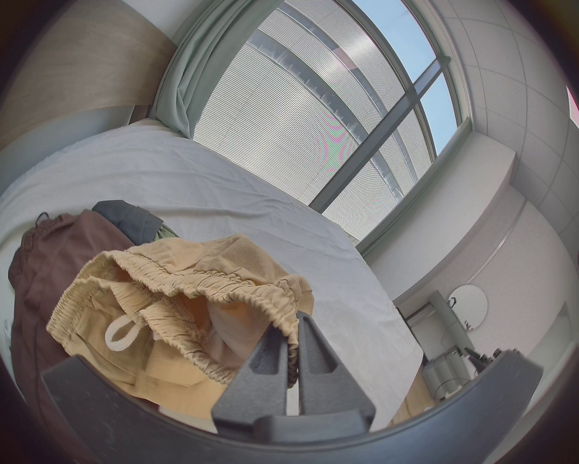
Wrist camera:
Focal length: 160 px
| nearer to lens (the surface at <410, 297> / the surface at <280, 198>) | The surface at <280, 198>. |
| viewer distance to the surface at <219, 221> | 1.5 feet. |
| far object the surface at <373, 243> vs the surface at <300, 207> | The surface at <373, 243>. |
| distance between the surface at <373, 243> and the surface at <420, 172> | 3.9 feet. |
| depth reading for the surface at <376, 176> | 4.9 feet. |
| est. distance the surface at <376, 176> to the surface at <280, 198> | 3.7 feet. |
